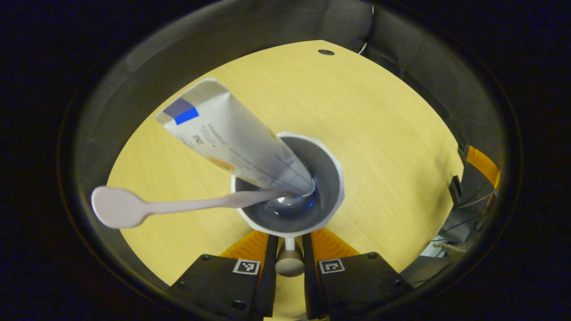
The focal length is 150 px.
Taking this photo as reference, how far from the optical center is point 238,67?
0.282m

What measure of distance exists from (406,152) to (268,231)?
0.300 meters

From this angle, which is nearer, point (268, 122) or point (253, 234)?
point (253, 234)

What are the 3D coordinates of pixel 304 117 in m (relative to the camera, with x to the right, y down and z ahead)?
(0.034, -0.089, 0.237)

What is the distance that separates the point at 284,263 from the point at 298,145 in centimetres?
10.3

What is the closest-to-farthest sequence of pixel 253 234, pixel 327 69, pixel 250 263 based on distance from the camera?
pixel 250 263 < pixel 253 234 < pixel 327 69

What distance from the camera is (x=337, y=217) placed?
190 millimetres

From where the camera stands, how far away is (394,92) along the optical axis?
25.5 cm

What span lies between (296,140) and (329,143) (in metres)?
0.130

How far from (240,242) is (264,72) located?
0.368 meters

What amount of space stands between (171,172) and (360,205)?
0.345 metres

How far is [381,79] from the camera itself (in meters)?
0.269

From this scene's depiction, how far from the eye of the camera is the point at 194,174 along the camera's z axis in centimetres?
20.7

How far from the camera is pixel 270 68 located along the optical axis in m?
0.278

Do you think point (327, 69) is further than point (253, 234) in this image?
Yes

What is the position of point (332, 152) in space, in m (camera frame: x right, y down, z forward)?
(0.075, -0.018, 0.218)

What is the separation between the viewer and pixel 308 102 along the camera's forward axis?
0.246 m

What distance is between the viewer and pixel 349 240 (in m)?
0.177

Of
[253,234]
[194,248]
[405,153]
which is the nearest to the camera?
[253,234]

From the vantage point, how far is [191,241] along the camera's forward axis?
17.5cm

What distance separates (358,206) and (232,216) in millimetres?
196

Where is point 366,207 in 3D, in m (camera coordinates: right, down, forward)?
(0.132, 0.084, 0.191)
